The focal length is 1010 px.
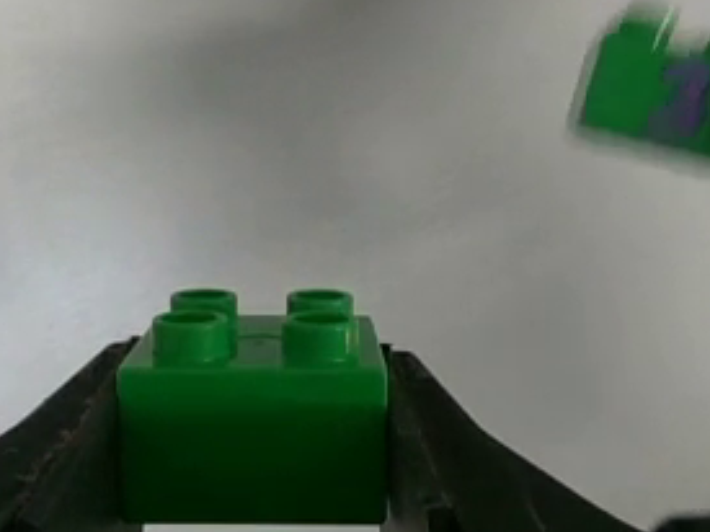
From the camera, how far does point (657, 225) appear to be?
0.42 meters

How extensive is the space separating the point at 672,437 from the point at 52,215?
0.33 meters

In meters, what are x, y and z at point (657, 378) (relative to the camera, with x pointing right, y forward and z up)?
(0.132, 0.450, -0.049)

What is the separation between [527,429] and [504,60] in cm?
14.3

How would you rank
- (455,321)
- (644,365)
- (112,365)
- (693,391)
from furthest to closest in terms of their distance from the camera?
(693,391)
(644,365)
(455,321)
(112,365)

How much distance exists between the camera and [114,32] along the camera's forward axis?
0.24m

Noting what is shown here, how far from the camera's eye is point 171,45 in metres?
0.25

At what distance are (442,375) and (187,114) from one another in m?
0.14

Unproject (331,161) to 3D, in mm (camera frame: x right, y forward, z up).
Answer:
(-7, 293, 30)

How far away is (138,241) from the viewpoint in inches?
10.02

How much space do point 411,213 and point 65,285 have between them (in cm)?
11.9

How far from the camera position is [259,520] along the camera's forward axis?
128 millimetres

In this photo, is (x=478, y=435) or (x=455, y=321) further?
(x=455, y=321)

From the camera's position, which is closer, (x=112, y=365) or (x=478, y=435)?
(x=478, y=435)

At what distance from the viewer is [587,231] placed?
0.39 meters

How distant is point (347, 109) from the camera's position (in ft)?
0.96

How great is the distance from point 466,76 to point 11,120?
0.15 metres

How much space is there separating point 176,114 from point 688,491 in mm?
349

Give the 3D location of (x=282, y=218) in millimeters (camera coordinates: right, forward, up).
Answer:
(-21, 286, 14)

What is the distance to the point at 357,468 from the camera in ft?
0.42

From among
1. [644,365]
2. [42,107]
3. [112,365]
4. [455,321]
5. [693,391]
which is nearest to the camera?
[112,365]

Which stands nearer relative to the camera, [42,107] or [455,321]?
[42,107]

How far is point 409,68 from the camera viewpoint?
30.6cm
